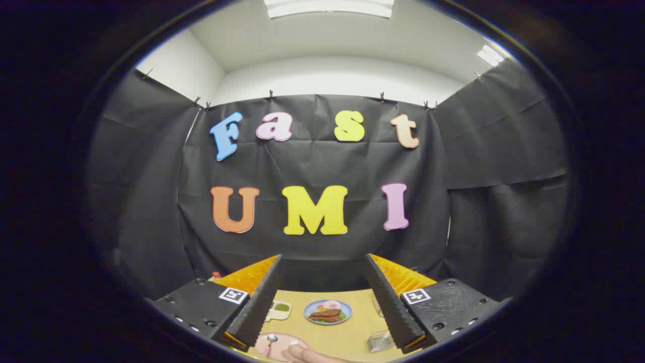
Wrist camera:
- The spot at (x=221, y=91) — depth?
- Approximately 114.7 cm.
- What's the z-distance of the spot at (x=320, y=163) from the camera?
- Approximately 92.4 cm.
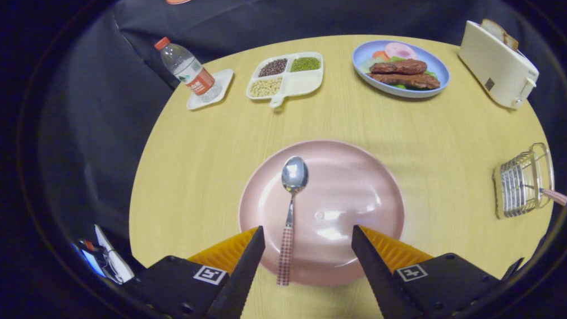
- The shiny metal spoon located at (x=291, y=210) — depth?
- Approximately 22.1 cm.
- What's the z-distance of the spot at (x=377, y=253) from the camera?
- Approximately 8.9 cm.
